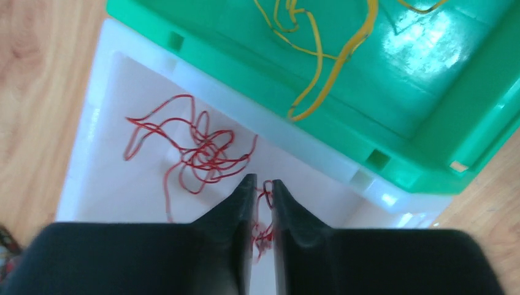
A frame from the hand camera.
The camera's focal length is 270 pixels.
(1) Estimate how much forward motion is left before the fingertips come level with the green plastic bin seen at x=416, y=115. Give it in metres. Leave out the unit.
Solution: 0.036
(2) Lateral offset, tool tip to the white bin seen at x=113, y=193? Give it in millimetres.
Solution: left 93
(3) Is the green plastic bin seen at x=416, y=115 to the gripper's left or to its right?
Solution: right
